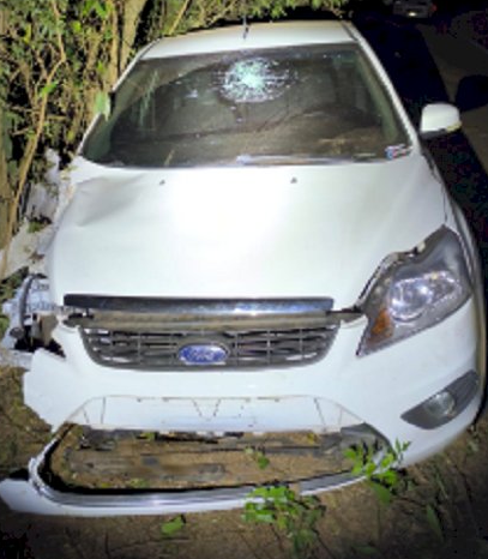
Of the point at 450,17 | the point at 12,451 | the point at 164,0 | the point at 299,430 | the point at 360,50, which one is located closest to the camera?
the point at 299,430

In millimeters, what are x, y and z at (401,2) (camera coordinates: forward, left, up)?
(30411, -6169, 10845)

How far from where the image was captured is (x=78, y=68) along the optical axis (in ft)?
16.9

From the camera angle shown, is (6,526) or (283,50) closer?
(6,526)

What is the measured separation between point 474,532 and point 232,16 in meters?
4.74

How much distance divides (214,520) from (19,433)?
1131 mm

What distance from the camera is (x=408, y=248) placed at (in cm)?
289

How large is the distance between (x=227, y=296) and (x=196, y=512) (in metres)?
0.84

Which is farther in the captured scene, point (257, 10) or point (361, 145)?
point (257, 10)

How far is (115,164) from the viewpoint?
3828 mm

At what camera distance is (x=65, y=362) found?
2885mm

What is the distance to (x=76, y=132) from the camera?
17.9ft

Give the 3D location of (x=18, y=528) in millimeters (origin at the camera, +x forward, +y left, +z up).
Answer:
(3078, 877, -965)

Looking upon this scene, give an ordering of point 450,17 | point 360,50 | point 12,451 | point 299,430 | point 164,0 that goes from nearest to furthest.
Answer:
point 299,430, point 12,451, point 360,50, point 164,0, point 450,17

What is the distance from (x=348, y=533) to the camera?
297cm

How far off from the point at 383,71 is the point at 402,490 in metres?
2.19

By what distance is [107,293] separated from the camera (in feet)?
9.29

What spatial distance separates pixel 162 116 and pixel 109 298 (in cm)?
166

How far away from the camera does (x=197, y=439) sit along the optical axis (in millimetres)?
2997

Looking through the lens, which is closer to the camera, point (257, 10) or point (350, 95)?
point (350, 95)

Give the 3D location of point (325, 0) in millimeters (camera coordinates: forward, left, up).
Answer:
(6559, -694, 2369)

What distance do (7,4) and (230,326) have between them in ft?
9.51

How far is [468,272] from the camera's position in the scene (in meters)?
3.00
